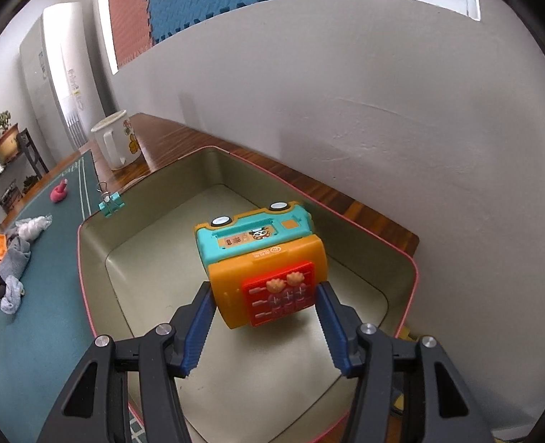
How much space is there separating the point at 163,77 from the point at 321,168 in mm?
469

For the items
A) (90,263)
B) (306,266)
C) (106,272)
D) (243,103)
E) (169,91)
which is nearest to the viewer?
(306,266)

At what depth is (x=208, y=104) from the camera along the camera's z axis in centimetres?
35.5

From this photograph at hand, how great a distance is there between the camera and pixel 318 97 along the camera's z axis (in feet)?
0.66

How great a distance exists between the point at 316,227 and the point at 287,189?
0.04 metres

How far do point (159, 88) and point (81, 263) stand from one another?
0.54 m

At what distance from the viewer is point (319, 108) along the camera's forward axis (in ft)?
0.69

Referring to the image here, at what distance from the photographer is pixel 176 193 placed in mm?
244

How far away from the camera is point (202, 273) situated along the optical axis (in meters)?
0.19

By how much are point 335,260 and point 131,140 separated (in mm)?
418

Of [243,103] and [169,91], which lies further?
[169,91]

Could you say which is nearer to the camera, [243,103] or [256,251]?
[256,251]

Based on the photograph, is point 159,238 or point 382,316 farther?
point 159,238

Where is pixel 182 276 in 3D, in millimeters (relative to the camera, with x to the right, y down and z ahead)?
(-82, 50, 186)

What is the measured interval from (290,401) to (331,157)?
238 mm

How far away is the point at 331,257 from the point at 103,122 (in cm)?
46.8

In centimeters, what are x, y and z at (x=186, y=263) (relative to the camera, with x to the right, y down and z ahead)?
(-8.1, 4.0, 19.5)

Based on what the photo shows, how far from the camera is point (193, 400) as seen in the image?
0.11 meters

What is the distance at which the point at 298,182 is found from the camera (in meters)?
0.27

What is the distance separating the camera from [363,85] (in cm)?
15.8

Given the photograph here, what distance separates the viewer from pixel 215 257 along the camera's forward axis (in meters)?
0.11

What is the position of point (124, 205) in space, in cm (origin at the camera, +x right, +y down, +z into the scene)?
(-15.8, -1.8, 19.7)

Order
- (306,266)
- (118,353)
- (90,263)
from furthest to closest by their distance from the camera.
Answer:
1. (90,263)
2. (306,266)
3. (118,353)
